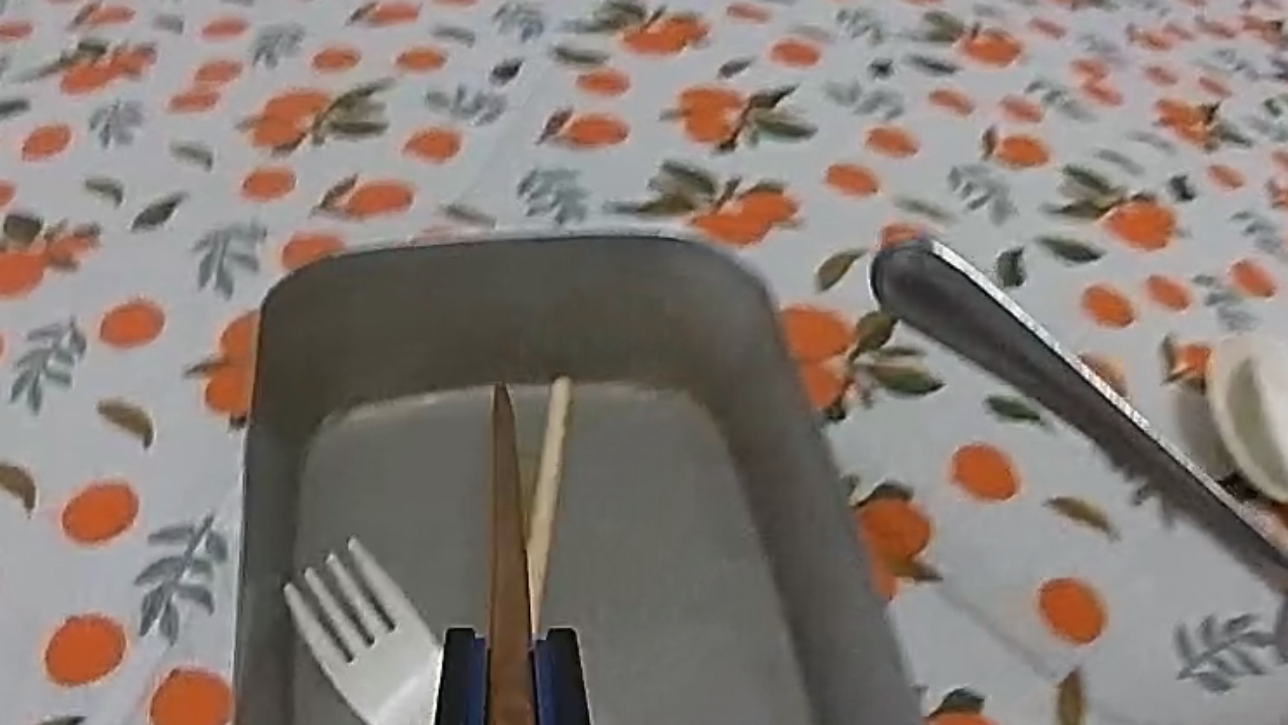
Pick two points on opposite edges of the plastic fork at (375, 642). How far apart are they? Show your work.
Physical size: about 2.5 cm
Endpoints: (326, 679), (416, 612)
Size in the image = sqrt((416 - 326)^2 + (679 - 612)^2) = 112 px
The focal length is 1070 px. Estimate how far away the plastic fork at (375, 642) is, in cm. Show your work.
Distance from the camera = focal length * physical size / size in the image = 1070 * 2.5 / 112 = 23.9 cm
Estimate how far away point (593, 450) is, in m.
0.285
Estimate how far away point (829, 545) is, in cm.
22.0
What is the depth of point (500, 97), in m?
0.415
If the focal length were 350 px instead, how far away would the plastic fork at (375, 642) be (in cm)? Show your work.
Distance from the camera = focal length * physical size / size in the image = 350 * 2.5 / 112 = 7.8 cm
